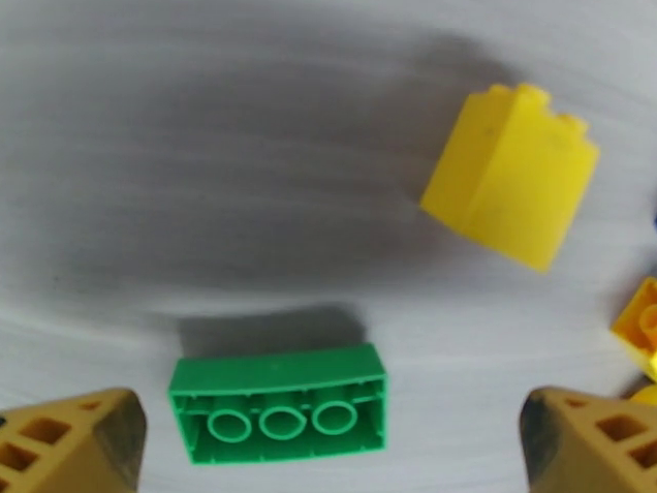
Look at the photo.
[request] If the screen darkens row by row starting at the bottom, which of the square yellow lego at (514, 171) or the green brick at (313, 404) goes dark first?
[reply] the green brick
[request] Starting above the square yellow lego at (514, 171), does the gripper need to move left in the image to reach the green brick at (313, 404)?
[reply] yes
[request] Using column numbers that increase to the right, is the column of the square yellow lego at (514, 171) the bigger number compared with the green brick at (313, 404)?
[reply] yes
